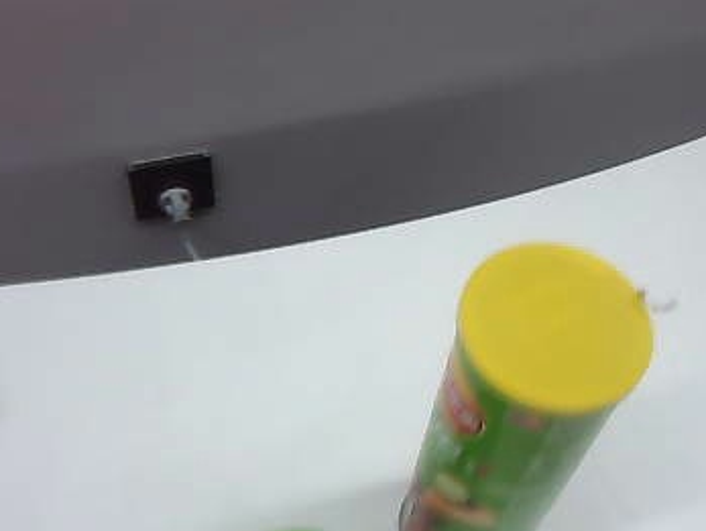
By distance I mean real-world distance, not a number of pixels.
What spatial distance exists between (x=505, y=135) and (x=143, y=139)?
436 millimetres

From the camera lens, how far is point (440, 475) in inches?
15.30

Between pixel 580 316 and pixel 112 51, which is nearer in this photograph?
pixel 580 316

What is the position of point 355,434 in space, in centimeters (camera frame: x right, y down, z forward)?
(0.1, 9.4, 51.0)

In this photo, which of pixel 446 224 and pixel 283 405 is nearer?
pixel 283 405

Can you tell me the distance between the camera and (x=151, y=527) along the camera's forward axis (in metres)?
0.472

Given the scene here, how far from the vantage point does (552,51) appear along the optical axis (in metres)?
1.038

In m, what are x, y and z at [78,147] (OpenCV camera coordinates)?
(-0.262, -0.112, 0.924)

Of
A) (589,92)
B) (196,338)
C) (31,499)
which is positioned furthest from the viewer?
(589,92)

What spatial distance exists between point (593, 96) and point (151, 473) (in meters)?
0.816

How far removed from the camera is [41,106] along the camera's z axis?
2.861 feet

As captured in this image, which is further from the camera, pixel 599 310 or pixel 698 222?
pixel 698 222

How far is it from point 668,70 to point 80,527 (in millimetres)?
925

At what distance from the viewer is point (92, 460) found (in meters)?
0.492

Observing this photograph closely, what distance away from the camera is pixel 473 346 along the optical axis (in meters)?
0.311

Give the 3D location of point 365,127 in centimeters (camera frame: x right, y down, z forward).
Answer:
(1.4, -15.3, 103.4)

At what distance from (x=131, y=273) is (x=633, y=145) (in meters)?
0.861

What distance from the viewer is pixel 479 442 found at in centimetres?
34.2

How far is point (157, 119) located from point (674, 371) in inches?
22.77

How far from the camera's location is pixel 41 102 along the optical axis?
86.8 centimetres

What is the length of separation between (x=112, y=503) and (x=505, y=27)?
0.689m

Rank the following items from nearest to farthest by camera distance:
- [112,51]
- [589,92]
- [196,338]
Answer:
[196,338], [112,51], [589,92]

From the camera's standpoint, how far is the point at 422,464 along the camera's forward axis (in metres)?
0.410
